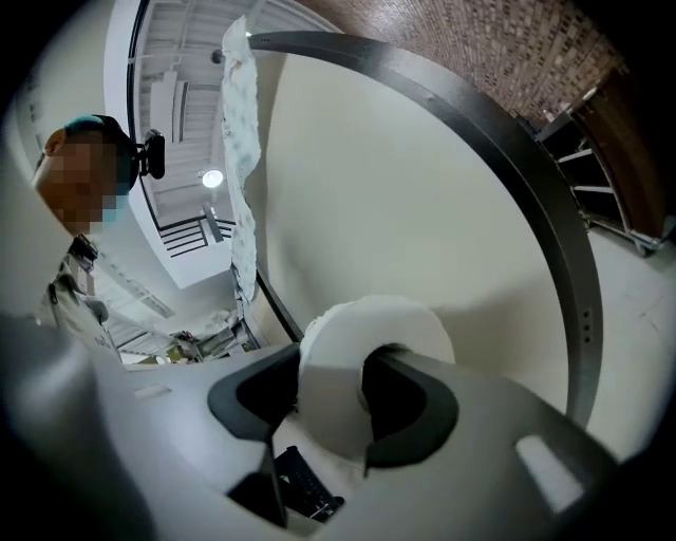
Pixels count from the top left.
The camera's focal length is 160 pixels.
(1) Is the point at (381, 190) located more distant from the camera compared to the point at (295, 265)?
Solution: no
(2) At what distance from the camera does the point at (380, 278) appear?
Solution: around 7.3 in
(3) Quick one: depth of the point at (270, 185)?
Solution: around 12.0 in
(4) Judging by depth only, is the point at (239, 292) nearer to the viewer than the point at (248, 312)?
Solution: yes
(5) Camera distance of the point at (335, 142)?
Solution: around 5.7 in
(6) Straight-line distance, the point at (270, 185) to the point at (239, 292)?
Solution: around 53.8 in
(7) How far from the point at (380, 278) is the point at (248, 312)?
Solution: around 71.2 in
